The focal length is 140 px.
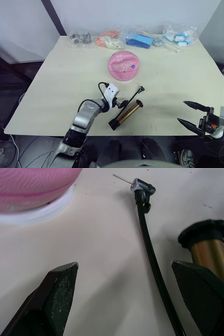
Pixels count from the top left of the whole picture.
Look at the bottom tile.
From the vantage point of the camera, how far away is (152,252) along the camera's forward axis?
144 millimetres

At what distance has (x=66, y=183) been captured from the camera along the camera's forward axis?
133mm

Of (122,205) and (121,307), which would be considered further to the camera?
(122,205)

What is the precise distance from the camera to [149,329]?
108 millimetres

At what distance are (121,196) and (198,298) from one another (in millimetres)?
155

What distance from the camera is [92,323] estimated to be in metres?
0.10

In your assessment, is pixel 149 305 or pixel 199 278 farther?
pixel 149 305

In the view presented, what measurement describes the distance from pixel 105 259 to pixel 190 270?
7.8 centimetres

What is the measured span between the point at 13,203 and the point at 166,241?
0.498 ft

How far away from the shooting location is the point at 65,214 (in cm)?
16.6

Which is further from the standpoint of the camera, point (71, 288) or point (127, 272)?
point (127, 272)

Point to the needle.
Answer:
(122, 178)

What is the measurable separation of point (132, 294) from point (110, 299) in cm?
2.0

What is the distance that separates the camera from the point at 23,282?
0.394 feet

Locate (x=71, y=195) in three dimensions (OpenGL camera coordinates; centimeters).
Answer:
(-5.4, 7.4, -18.1)

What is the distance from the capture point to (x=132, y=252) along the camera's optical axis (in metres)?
0.14

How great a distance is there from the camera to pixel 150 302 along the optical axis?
0.12 meters

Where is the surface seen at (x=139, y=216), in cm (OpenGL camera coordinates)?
(3.3, 4.2, -16.7)
